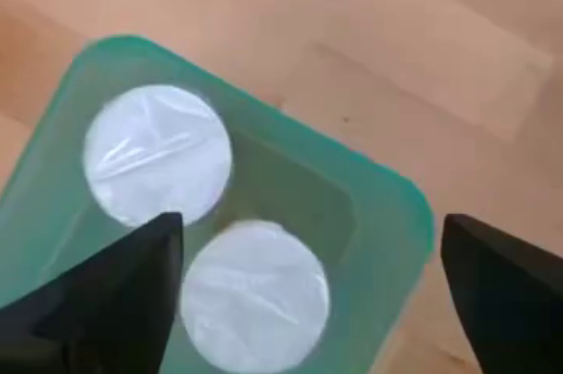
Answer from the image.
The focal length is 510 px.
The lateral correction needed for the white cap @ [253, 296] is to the left.
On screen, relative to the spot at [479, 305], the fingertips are higher.
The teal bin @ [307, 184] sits 11.6 cm from the gripper's fingertips.
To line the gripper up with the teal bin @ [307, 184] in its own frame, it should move 0.5 cm right and 4.1 cm down.
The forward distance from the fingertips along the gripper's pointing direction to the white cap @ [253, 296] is 3.1 cm.
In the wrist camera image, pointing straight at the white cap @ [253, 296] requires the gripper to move down.
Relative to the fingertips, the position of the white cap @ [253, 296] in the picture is lower.
